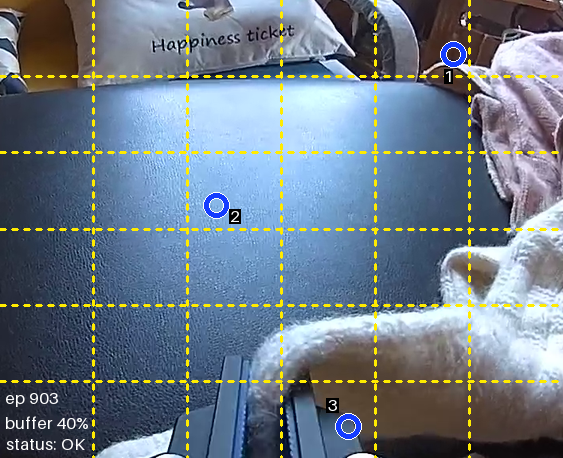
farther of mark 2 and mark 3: Mark 2.
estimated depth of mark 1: 1.238 meters.
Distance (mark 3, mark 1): 1.342 meters.
